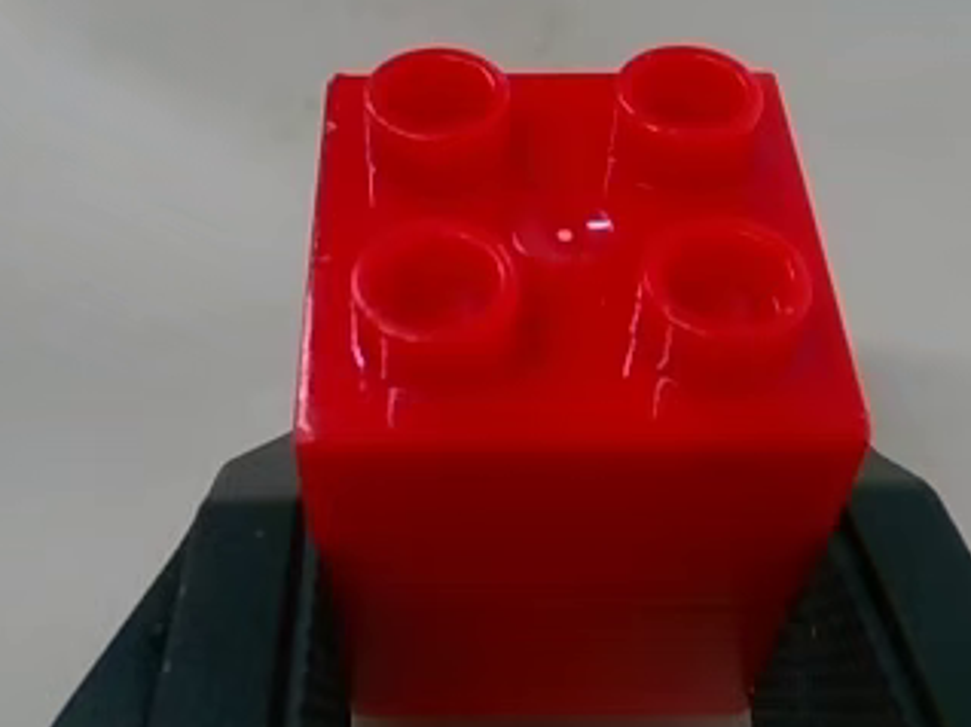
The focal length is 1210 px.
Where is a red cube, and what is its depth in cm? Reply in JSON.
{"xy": [581, 429], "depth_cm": 6.6}
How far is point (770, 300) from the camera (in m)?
0.070
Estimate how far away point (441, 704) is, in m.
0.086
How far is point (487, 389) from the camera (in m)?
0.068
